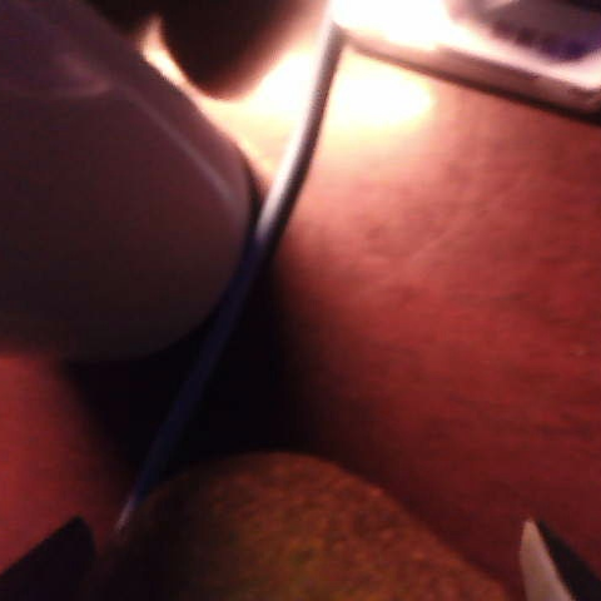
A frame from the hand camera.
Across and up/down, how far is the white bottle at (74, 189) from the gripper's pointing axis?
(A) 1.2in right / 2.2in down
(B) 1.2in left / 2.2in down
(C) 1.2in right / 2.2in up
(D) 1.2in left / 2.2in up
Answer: D
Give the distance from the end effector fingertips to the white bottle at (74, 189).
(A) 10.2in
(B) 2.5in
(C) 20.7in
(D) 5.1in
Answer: B
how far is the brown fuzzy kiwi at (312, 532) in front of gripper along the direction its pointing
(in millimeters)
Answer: 7mm.
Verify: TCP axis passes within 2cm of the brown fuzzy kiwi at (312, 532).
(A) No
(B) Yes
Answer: B
